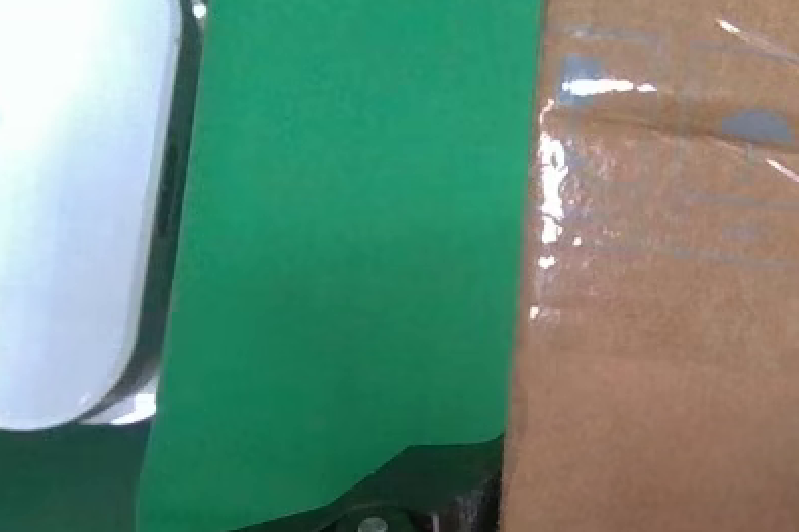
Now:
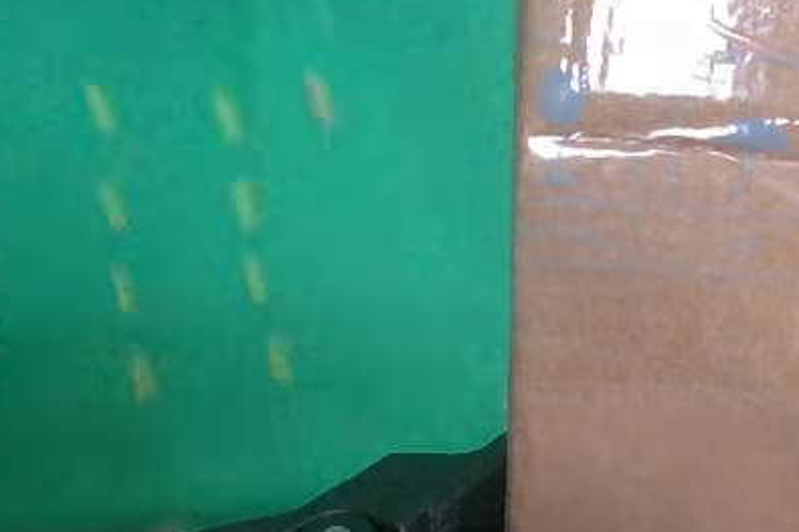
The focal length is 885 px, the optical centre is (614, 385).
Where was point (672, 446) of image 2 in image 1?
moved
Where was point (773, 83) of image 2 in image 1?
moved
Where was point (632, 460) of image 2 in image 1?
moved
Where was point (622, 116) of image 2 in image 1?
moved
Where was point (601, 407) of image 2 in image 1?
moved
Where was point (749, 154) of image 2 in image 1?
moved
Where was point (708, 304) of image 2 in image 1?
moved
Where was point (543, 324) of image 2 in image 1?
moved
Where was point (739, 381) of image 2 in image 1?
moved
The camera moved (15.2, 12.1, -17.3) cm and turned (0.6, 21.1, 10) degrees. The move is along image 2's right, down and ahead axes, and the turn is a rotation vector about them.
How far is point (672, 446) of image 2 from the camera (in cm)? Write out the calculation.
Match in image 1: it moved, so can't triangulate
Depth by eye: about 12.3 cm
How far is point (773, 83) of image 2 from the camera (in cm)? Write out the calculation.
Match in image 1: it moved, so can't triangulate
Depth by eye: about 12.0 cm
